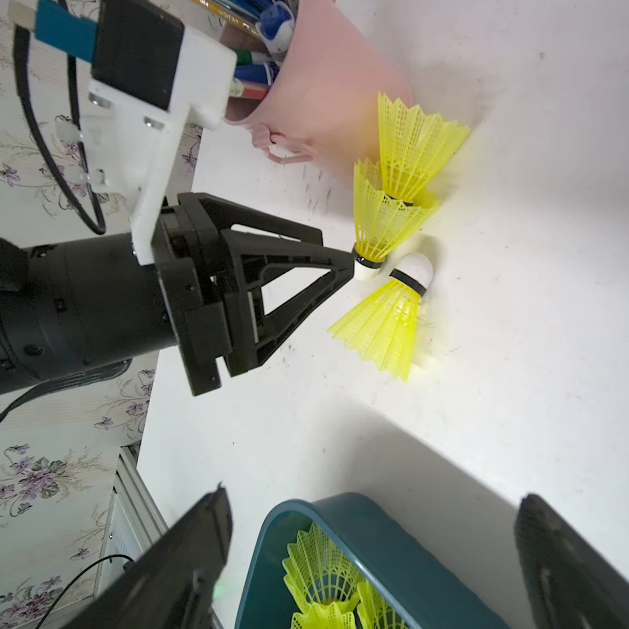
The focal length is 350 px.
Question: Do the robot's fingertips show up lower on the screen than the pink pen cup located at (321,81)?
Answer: Yes.

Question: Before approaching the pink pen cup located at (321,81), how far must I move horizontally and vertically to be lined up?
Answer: You'd go 2.5 centimetres left and 10.8 centimetres up.

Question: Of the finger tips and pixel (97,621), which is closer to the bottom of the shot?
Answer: Pixel (97,621) is nearer the bottom of the shot than the finger tips.

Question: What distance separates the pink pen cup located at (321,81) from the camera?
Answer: Roughly 20.2 centimetres.

